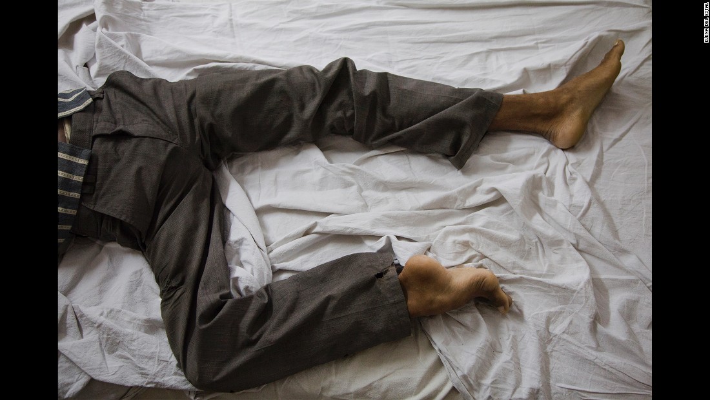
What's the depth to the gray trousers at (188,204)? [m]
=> Around 1.573 m.
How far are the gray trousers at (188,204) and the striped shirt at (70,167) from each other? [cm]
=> Around 26.4 cm.
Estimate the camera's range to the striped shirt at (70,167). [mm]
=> Around 1490 mm.
